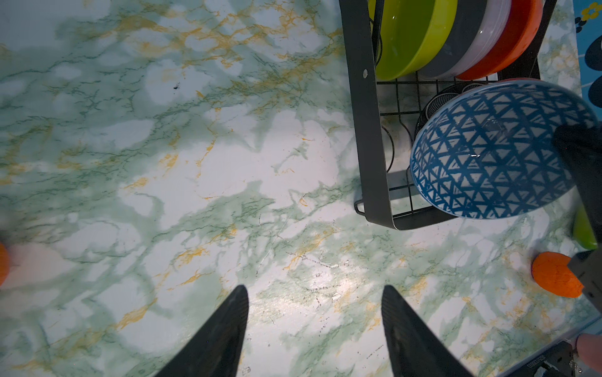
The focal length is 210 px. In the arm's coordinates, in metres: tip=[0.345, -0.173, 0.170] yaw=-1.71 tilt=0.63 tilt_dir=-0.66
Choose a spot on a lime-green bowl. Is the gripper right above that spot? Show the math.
Lime-green bowl: pixel (417, 21)
Going straight down, the gripper lands at: (264, 234)
Offset right in the picture ≈ 0.141 m
Offset up in the picture ≈ 0.208 m
Picture right, in the arm's axes = (cos(yaw), sin(yaw)) = (cos(-1.71), sin(-1.71)) = (-0.139, -0.990)
Picture up, in the arm's axes = (-sin(yaw), cos(yaw)) = (0.990, -0.139)
Move = offset right × picture right + offset up × picture up = 0.141 × (-0.139, -0.990) + 0.208 × (0.990, -0.139) = (0.186, -0.169) m
Target = tip + move = (0.345, -0.173) + (0.186, -0.169) = (0.531, -0.342) m
Length of the move = √(0.186² + (-0.169)²) = 0.251 m
Lined up (within 0.02 m)? 0.251 ≥ 0.02, so no
